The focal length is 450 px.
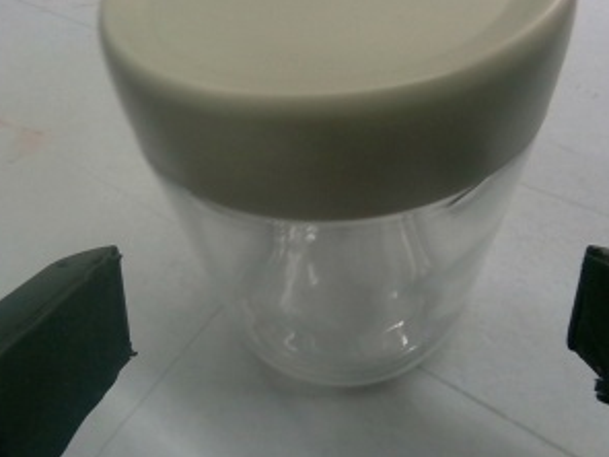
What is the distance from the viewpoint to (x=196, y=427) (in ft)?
0.472

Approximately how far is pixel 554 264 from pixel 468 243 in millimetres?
32

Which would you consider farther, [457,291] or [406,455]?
[457,291]

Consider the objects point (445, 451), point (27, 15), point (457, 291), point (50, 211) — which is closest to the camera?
point (445, 451)

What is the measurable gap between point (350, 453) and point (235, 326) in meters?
0.059

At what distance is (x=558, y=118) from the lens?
21.2cm

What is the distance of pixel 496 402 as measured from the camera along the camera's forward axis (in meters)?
0.140

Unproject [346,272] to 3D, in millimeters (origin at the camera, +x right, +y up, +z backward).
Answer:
(16, -17, -173)

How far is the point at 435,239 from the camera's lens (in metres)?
0.177

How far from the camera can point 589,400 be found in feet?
0.452

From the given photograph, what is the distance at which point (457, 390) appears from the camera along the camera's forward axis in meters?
0.143

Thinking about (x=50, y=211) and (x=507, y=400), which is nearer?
(x=507, y=400)

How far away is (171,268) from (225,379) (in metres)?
0.053

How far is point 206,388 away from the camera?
0.496 feet

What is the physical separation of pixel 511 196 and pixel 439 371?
3.31 inches

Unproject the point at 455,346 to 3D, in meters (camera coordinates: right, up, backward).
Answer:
(0.052, -0.040, -0.151)

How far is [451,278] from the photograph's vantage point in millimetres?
166

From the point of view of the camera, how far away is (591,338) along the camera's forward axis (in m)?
0.084

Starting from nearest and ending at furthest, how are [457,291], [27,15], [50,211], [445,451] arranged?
[445,451] → [457,291] → [50,211] → [27,15]

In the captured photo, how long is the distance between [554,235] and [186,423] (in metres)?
0.153

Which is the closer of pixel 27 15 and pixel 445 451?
pixel 445 451

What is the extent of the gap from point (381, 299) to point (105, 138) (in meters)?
0.166

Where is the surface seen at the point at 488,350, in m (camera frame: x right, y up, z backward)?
(0.062, -0.041, -0.149)
